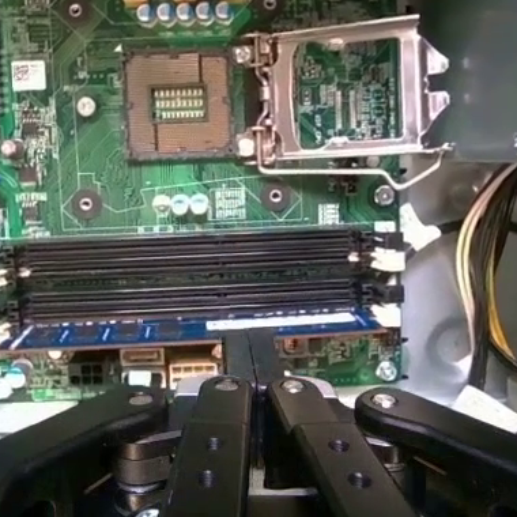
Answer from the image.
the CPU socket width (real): 3.9 cm
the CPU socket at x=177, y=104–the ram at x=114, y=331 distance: 8.9 cm
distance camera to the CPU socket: 20.9 cm
